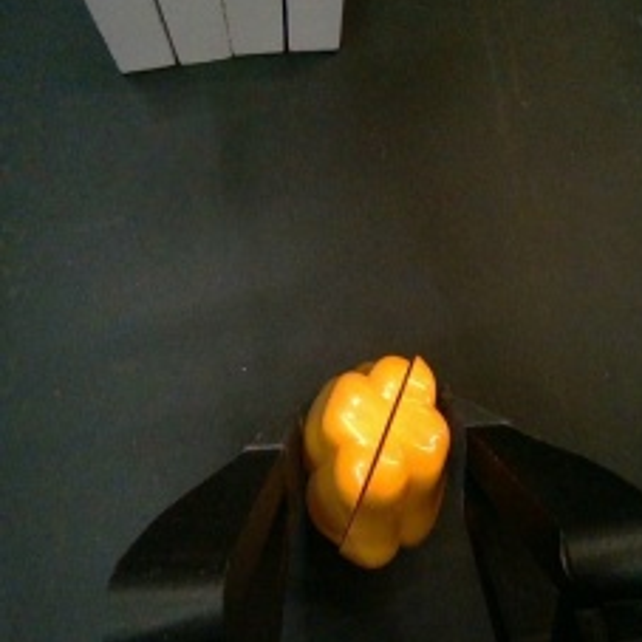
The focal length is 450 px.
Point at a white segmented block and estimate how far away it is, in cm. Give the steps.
Pixel: (128, 24)
Opposite edges: (106, 36), (159, 17)
Size in the image = √((159 − 106)² + (36 − 17)²) = 56 px
Actual size ≈ 2.1 cm
Depth = focal length × actual size / size in the image = 450 × 2.1 / 56 = 16.9 cm
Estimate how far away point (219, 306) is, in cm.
17.4
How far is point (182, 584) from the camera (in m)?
0.070
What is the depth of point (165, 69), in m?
0.180
